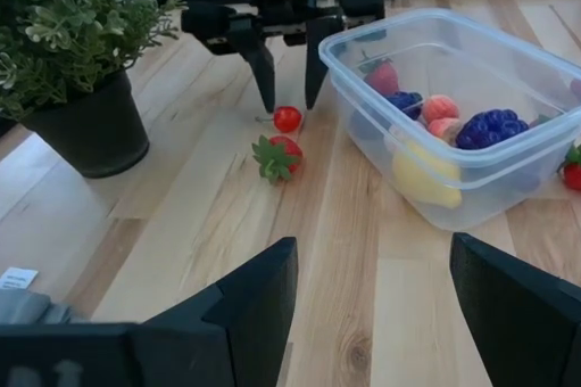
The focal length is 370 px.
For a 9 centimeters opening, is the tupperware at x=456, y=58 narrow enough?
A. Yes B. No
B.
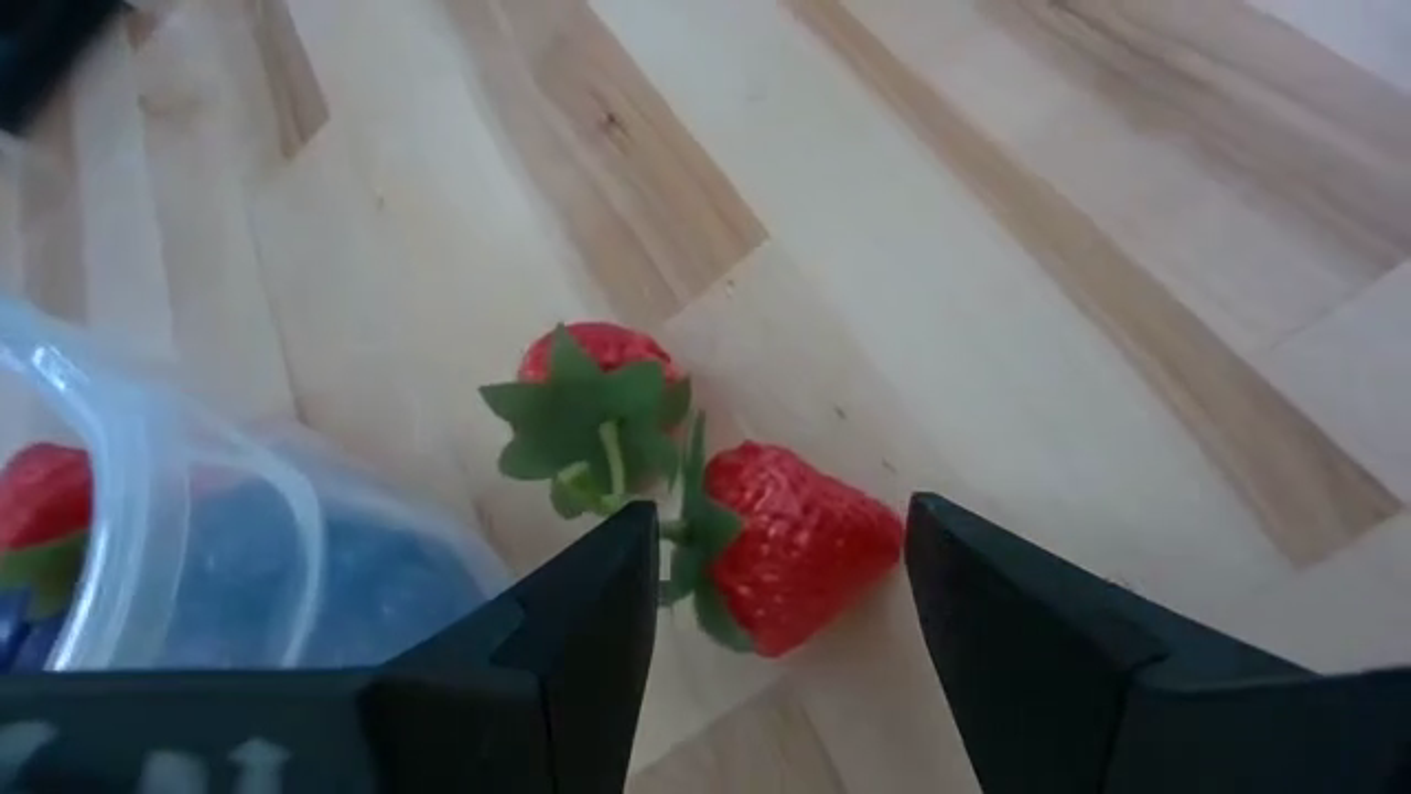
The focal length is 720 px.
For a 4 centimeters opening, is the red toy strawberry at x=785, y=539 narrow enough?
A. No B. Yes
B.
